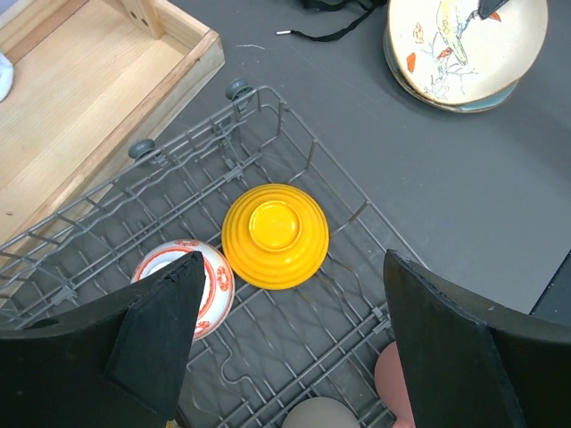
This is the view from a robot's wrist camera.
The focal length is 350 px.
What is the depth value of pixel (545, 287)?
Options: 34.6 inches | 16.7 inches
16.7 inches
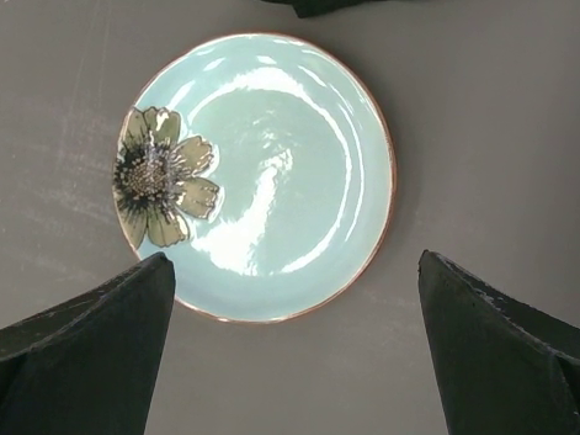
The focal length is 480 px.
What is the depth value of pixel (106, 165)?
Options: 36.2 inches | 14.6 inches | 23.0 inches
14.6 inches
